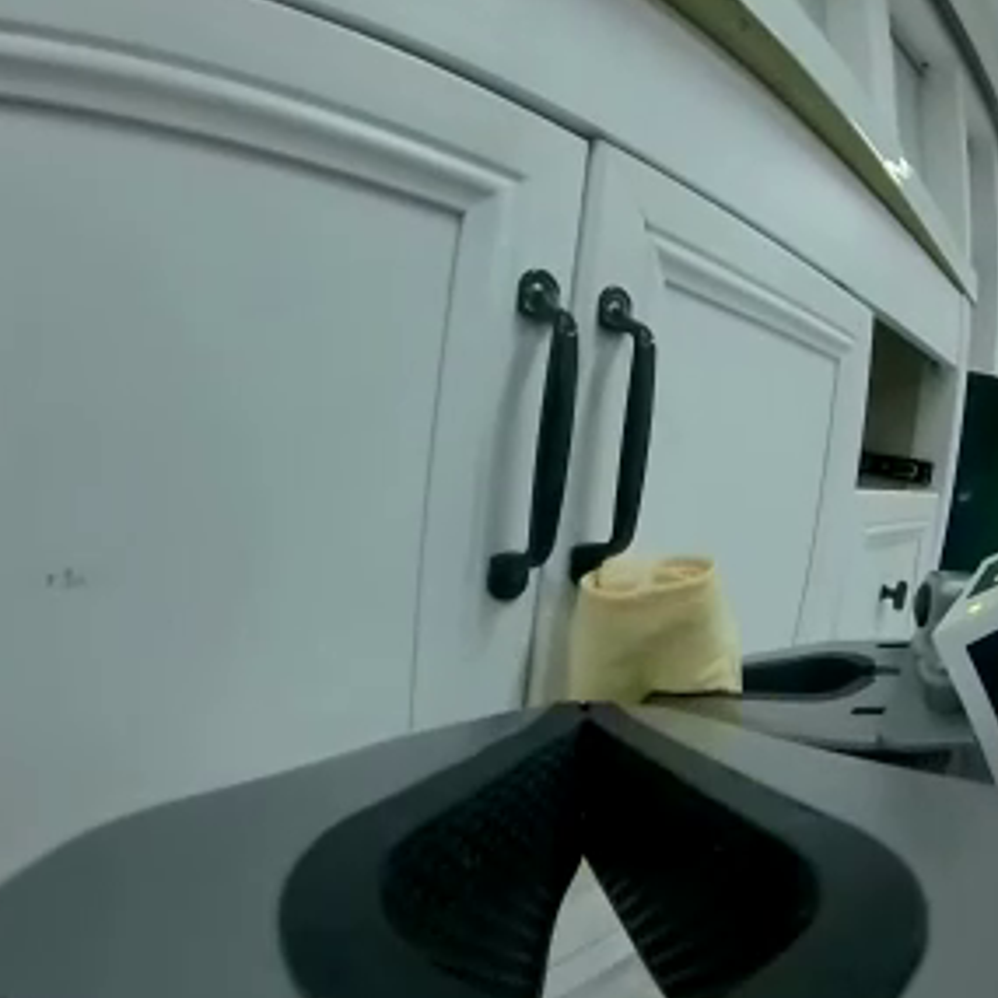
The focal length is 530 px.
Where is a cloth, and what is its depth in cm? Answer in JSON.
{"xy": [656, 632], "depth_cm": 19.6}
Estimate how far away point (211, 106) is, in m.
0.119
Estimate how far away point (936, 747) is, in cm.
11.8
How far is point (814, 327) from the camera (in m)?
0.327
